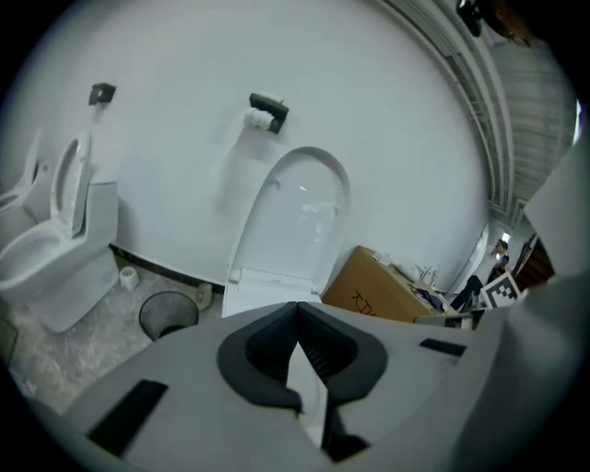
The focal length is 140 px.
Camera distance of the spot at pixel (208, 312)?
27.4 inches

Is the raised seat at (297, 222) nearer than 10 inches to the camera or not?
Nope

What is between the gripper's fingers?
A thin, white, pointed piece

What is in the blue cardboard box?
The cardboard box is brown, not blue.

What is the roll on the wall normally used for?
It is normally used for wiping and cleaning up after using the toilet.

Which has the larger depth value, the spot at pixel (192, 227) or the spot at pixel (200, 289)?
The spot at pixel (200, 289)

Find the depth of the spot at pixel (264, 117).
16.9 inches

